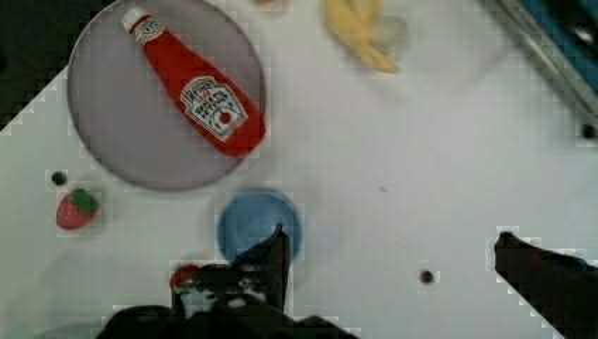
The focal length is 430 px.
Question: By what amount is the spot at pixel (x=477, y=195) deeper than the spot at pixel (x=573, y=310), in cm? Format: JSON
Answer: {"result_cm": 44.1}

Question: Find the distance between the spot at pixel (x=435, y=208) and the spot at pixel (x=456, y=192). I need it in cm. Format: JSON
Answer: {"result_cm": 3.4}

Question: What's the camera depth reading for the spot at pixel (x=419, y=198), in cm? Format: JSON
Answer: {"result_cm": 56.4}

Question: What distance separates the spot at pixel (x=456, y=192) from the camera, in cm? Format: JSON
Answer: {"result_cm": 56.5}

Question: How far from the camera would you say the spot at pixel (x=545, y=137) is, in cm? Format: JSON
Answer: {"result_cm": 57.0}

